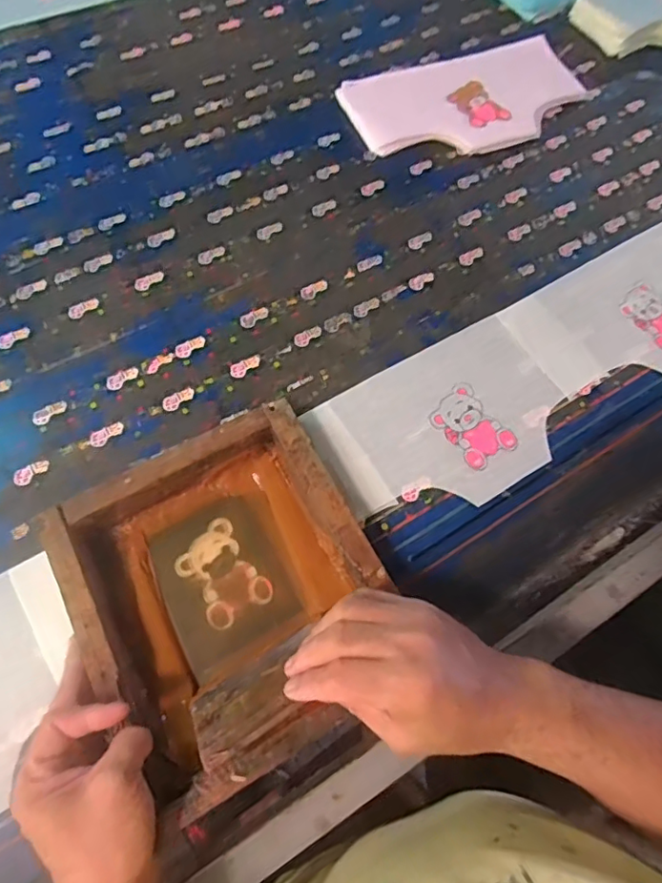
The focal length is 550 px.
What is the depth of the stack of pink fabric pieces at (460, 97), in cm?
75.6
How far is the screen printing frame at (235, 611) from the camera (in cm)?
46.4
